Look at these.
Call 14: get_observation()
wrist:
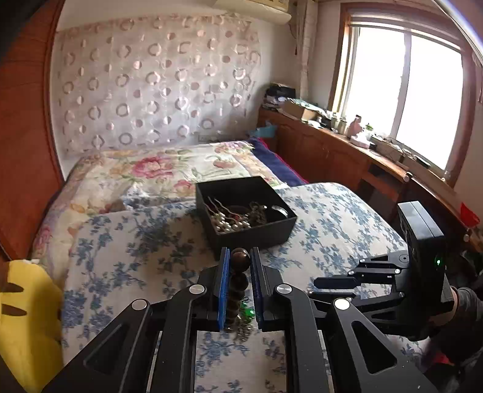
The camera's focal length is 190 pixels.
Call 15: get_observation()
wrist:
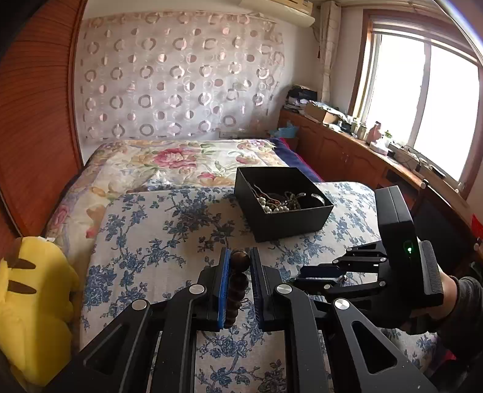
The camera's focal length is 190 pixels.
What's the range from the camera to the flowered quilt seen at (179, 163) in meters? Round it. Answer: Approx. 1.1 m.
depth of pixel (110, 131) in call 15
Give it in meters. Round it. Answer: Approx. 1.6 m.
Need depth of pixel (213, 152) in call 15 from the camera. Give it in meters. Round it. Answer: Approx. 1.2 m.
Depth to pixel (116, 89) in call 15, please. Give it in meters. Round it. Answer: Approx. 1.4 m.
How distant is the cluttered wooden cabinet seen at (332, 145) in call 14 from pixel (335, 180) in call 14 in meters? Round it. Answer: Approx. 0.3 m.
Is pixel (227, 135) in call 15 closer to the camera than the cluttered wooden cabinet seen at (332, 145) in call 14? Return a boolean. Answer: False
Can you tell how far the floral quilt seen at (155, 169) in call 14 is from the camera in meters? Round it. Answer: Approx. 1.0 m.
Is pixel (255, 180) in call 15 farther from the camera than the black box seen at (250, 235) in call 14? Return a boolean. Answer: True
